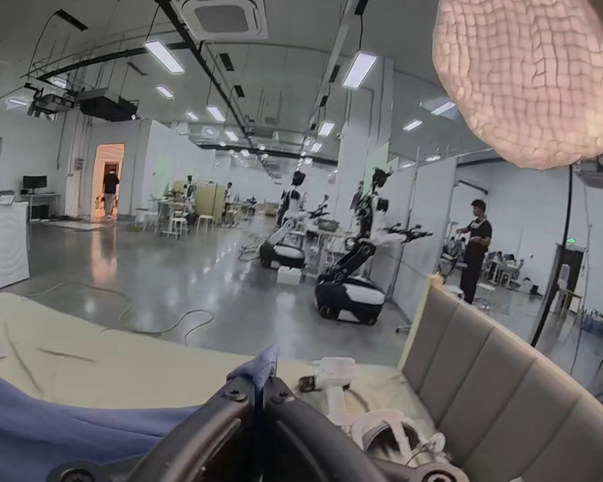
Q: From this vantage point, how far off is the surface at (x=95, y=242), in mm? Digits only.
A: 3617
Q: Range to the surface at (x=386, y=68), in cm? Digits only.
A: 522.2
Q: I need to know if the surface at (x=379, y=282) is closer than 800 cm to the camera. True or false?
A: True
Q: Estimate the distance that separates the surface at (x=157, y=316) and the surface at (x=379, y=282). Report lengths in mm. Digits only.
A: 3084
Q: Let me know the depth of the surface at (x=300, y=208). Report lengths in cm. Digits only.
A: 387.3
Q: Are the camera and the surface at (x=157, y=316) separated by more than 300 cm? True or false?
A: False
